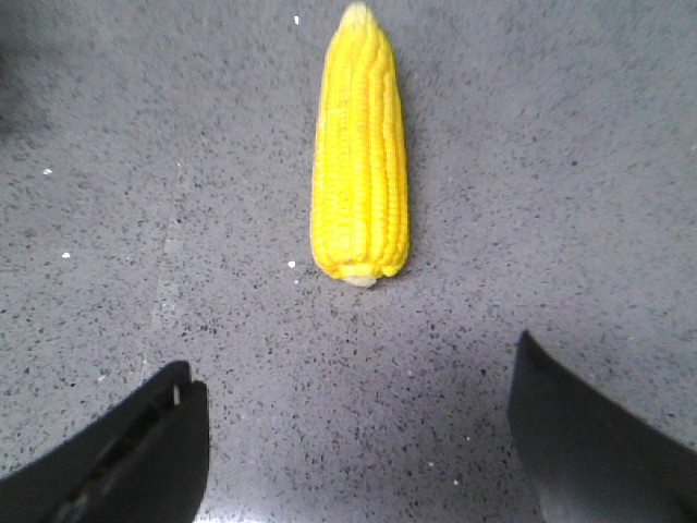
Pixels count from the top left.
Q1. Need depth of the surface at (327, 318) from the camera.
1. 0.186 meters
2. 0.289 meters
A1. 2

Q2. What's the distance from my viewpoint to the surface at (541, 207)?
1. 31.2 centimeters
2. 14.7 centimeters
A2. 1

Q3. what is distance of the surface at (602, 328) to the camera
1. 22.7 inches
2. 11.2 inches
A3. 2

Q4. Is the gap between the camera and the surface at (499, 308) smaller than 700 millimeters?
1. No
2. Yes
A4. 2

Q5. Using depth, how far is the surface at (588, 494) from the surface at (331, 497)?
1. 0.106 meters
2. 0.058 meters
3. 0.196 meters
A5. 3

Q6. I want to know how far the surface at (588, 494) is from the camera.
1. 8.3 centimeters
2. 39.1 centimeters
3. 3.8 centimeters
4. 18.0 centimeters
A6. 1

